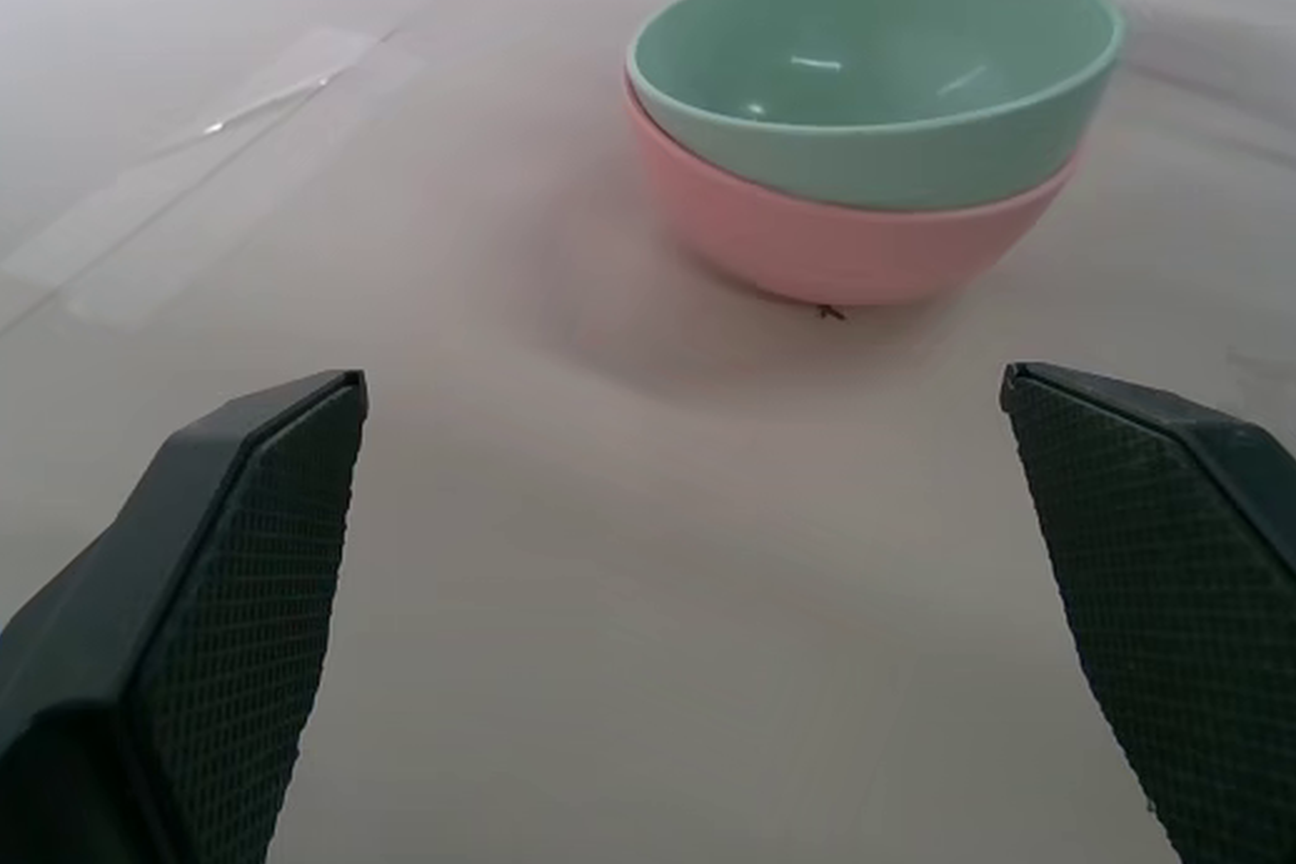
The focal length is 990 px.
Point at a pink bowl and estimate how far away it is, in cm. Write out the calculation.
Pixel: (847, 240)
Edge pixels: (647, 178), (1020, 235)
Size in the image = sqrt((1020 - 647)^2 + (235 - 178)^2) = 377 px
Physical size: about 10.0 cm
Distance from the camera = focal length * physical size / size in the image = 990 * 10.0 / 377 = 26.3 cm
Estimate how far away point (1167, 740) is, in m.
0.075
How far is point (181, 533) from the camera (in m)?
0.066
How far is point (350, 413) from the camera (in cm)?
9.7
